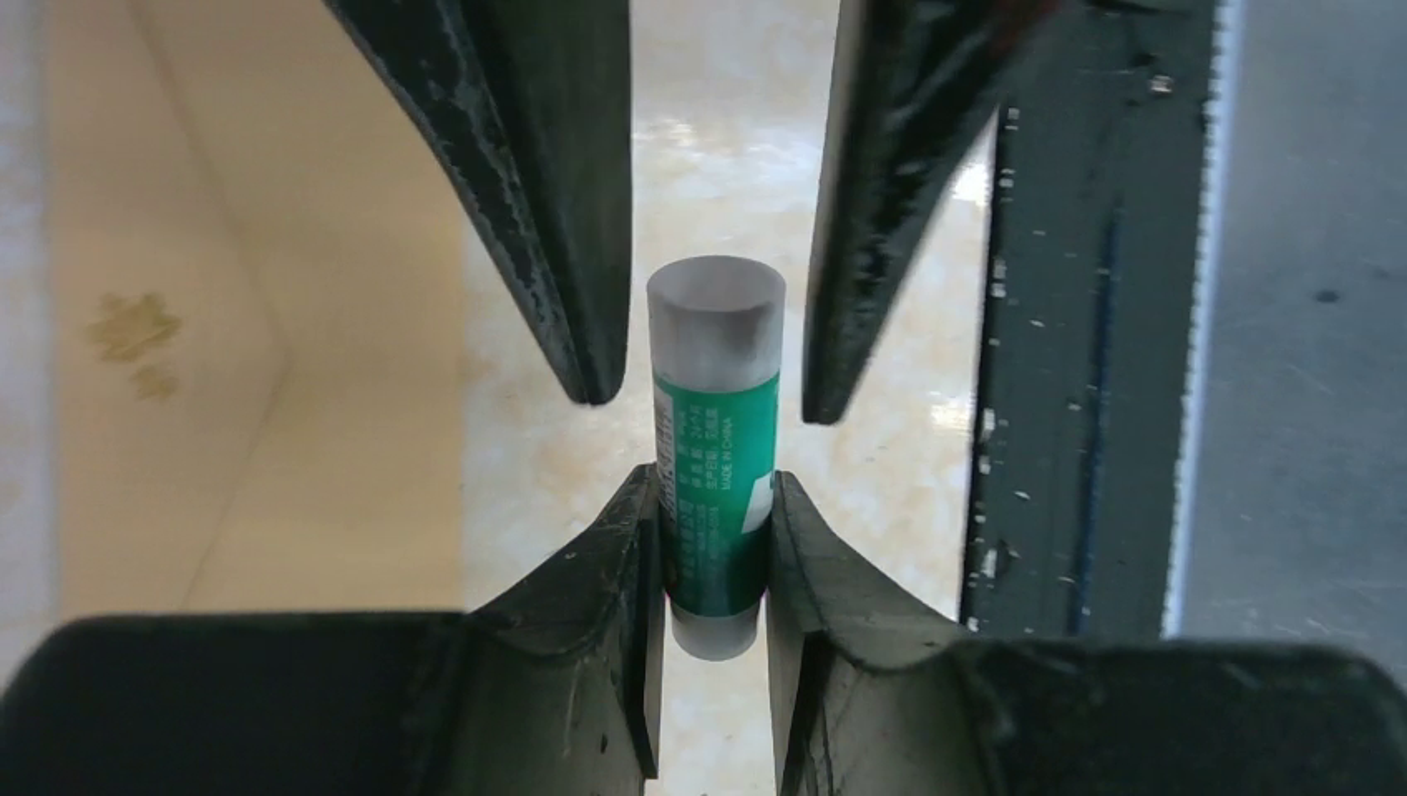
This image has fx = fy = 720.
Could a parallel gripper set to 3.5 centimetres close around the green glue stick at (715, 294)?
Yes

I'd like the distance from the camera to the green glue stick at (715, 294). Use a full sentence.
The depth of the green glue stick at (715, 294) is 9.8 centimetres.

